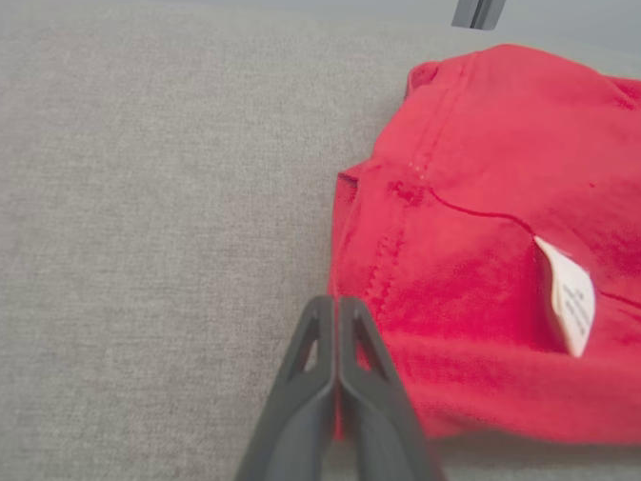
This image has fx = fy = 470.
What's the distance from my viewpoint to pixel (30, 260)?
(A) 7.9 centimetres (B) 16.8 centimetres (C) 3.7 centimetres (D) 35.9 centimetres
B
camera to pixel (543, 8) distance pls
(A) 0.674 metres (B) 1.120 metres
A
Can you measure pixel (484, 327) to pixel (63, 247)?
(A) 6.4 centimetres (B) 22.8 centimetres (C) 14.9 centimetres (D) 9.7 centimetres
C
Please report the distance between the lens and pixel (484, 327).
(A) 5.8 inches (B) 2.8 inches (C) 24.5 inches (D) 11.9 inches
A
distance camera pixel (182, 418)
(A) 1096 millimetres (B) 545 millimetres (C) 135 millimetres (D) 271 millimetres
C
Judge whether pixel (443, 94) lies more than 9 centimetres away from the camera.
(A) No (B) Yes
B
